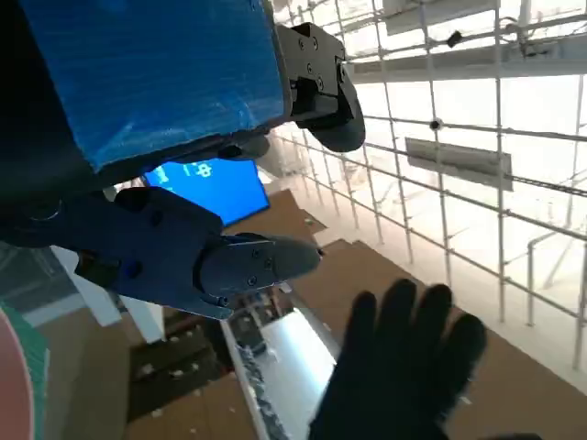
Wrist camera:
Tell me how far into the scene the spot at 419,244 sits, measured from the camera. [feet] 12.6
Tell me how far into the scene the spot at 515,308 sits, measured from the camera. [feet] 9.6
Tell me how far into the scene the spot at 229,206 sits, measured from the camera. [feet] 4.0
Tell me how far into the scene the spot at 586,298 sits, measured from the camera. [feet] 8.2
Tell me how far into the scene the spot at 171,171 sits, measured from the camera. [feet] 3.6
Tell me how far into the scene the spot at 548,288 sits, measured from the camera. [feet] 8.9
